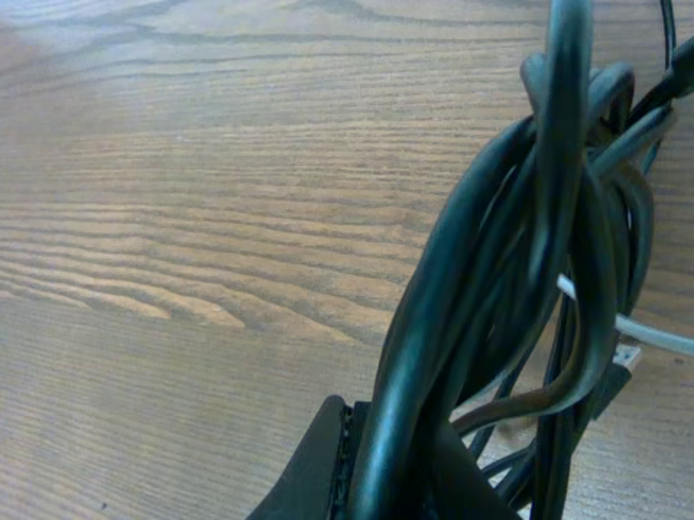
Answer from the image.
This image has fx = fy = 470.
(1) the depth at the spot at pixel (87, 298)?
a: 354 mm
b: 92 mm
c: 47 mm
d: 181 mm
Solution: a
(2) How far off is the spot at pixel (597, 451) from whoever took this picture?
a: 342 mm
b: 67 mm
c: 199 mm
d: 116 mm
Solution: c
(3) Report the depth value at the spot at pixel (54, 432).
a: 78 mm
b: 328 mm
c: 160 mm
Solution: b
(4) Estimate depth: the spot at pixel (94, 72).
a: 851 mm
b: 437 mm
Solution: b
